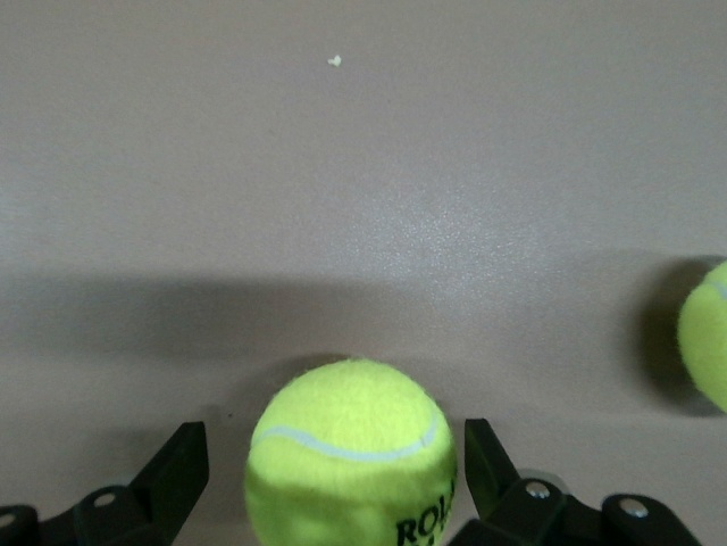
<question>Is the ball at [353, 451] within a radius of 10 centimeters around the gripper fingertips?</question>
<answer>Yes.</answer>
